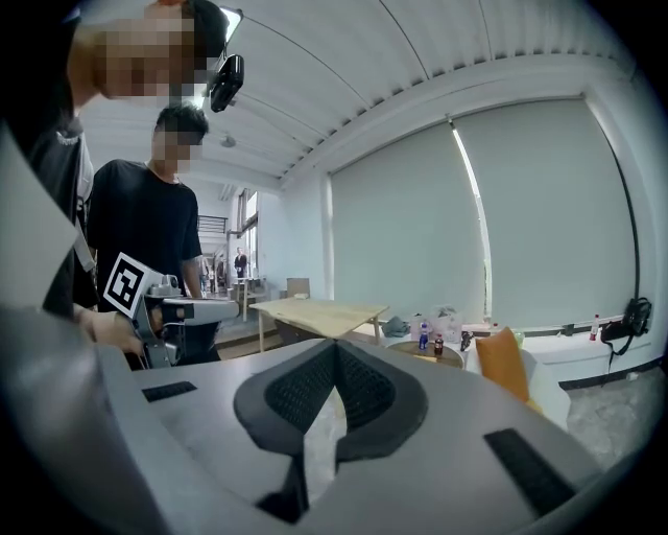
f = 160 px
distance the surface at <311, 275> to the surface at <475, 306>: 1.99 m
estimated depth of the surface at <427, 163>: 1.33 m
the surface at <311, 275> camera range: 2.29 m
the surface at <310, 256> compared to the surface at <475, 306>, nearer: The surface at <475, 306>
